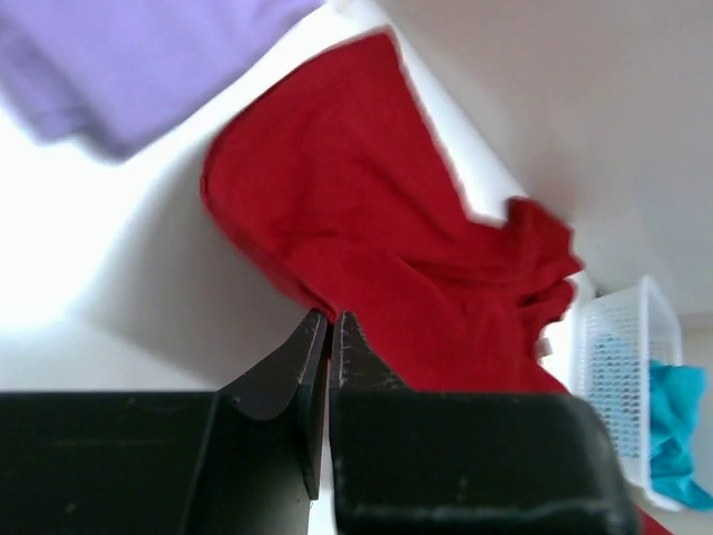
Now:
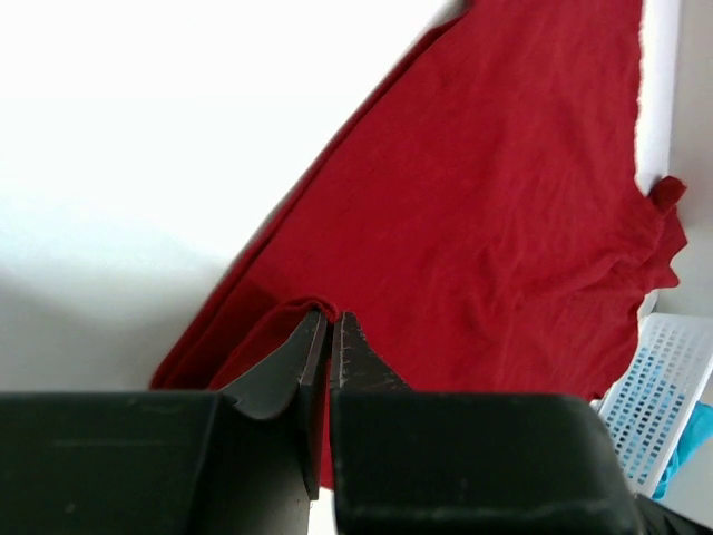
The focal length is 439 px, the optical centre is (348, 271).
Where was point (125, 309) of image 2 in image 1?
[36, 381]
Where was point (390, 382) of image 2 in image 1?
on the gripper
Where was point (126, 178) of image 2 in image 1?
[20, 309]
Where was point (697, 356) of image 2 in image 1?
[636, 322]
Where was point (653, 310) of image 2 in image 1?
[597, 295]
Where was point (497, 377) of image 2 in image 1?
hidden
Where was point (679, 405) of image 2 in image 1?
[638, 371]
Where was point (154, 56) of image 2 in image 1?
[21, 246]
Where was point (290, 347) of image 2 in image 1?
on the gripper
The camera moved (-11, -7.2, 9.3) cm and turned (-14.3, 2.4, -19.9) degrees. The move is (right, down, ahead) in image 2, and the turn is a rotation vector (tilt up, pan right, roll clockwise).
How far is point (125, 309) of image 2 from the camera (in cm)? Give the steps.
In image 1: (36, 381)
Lens distortion: small
With the camera's turn undone = (36, 381) rotated by (14.3, -2.4, 19.9) degrees = (7, 155)
Shift in y = 155 - 309 = -154 px
Pixels from centre = 155 - 271 = -116 px
Depth = (focal length * move down - pixels from centre * move ahead) / shift = (439 * (-7.2) - (-116) * 9.3) / (-154) = (-3160.8 - (-1078.8)) / (-154) = -2082 / (-154) = 13.5 cm
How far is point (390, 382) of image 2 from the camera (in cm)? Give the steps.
In image 1: it moves with the camera, so can't triangulate
Estimated depth ≈ 8.6 cm
